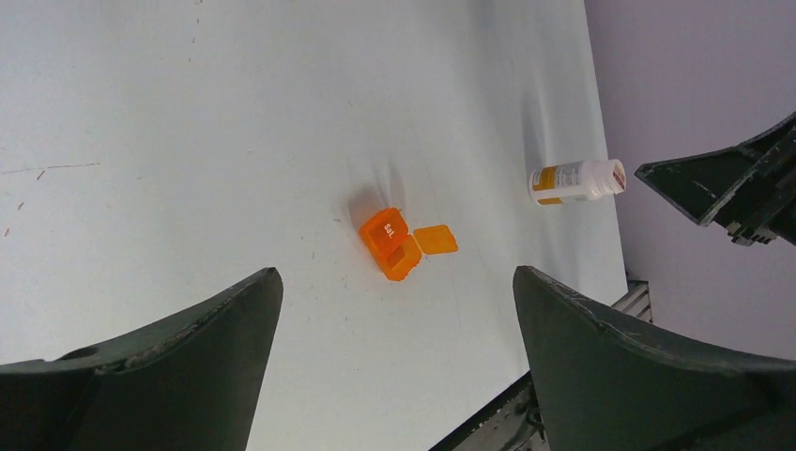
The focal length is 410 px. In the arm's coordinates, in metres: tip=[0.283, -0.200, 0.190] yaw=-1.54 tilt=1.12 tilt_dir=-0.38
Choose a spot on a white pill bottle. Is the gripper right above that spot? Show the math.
White pill bottle: at (573, 182)
Spot straight below the gripper: (238, 273)
Offset right in the image: about 0.369 m
Offset up in the image: about 0.104 m
Image right, in the arm's axes = (cos(yaw), sin(yaw)) = (cos(-1.54), sin(-1.54)) = (0.031, -1.000)
Image up, in the arm's axes = (-sin(yaw), cos(yaw)) = (1.000, 0.031)
Move = offset right * image right + offset up * image up = 0.369 * (0.031, -1.000) + 0.104 * (1.000, 0.031) = (0.115, -0.366) m
New position = tip + move = (0.283, -0.200) + (0.115, -0.366) = (0.398, -0.566) m
Length of the move = sqrt(0.115^2 + (-0.366)^2) = 0.384 m
Lined up (within 0.02 m)? 0.384 >= 0.02, so no
